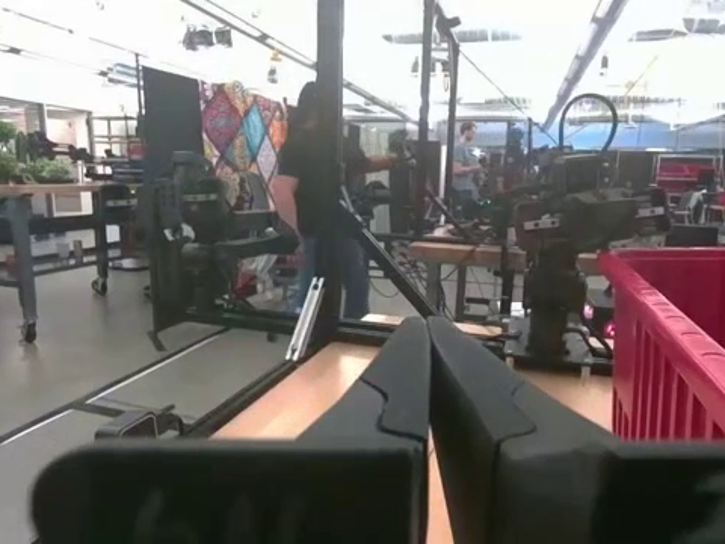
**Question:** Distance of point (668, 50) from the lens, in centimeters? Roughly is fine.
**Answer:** Around 507 centimeters.

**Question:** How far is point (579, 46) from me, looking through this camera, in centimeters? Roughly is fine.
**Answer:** I'd say 513 centimeters.

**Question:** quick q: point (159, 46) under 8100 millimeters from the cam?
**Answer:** Yep

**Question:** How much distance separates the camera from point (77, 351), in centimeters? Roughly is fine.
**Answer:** I'd estimate 336 centimeters.

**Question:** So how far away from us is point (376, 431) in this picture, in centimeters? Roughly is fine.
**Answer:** Maybe 6 centimeters.

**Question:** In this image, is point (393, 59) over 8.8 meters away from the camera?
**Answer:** Nope

